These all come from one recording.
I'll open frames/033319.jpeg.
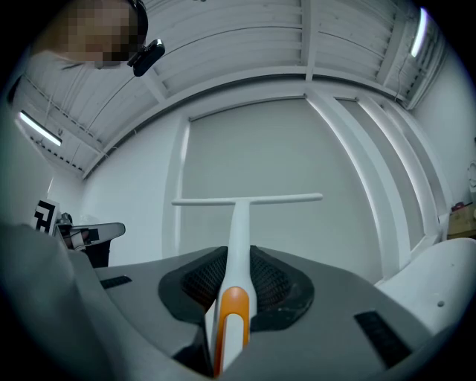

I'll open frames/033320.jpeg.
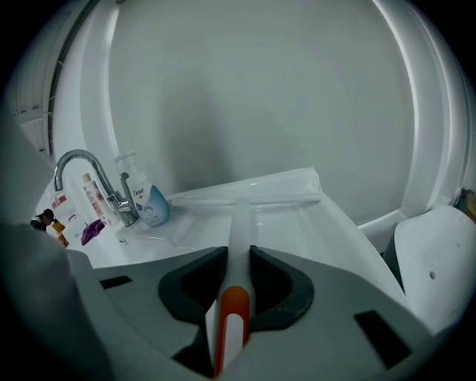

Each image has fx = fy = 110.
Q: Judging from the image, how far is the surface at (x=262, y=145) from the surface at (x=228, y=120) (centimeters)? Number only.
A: 12.1
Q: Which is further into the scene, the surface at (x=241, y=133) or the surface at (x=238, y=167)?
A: surface at (x=238, y=167)
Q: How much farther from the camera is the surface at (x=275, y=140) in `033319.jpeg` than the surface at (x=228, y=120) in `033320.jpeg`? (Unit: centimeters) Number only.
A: 61.4
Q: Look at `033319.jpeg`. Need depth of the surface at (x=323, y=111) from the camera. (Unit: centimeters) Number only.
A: 88.8
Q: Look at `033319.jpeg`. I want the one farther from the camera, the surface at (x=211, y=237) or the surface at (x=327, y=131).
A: surface at (x=327, y=131)
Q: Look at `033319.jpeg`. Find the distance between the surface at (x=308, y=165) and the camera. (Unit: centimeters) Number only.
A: 75.5
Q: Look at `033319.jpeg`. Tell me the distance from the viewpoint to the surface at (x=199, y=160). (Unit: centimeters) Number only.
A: 97.4
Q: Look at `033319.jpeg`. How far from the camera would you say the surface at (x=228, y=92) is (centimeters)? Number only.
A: 107.6
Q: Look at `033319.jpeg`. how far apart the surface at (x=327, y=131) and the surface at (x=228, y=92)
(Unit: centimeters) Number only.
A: 116.8
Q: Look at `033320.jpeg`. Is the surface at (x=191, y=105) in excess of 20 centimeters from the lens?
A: Yes
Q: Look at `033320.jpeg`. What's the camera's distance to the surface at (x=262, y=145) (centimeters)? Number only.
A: 29.6
